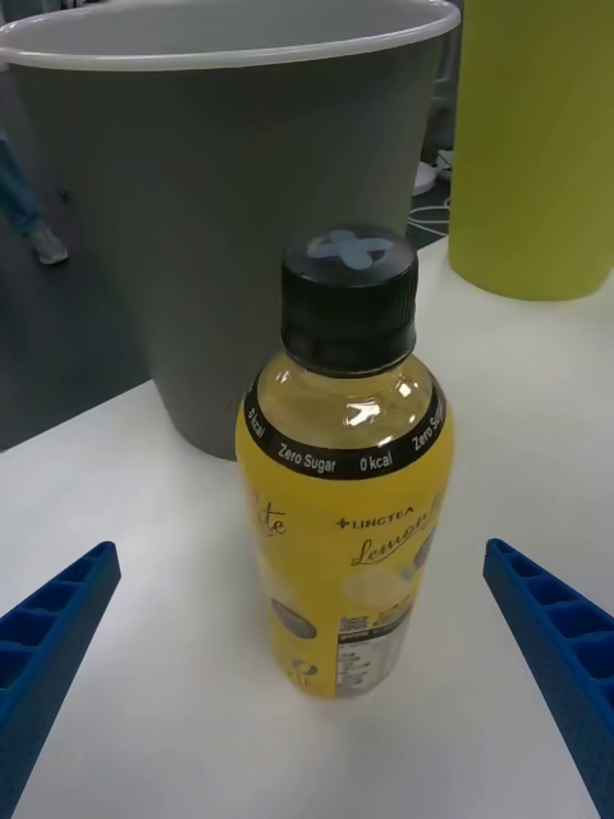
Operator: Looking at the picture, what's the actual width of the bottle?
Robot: 5.7 centimeters
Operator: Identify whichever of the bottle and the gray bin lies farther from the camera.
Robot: the gray bin
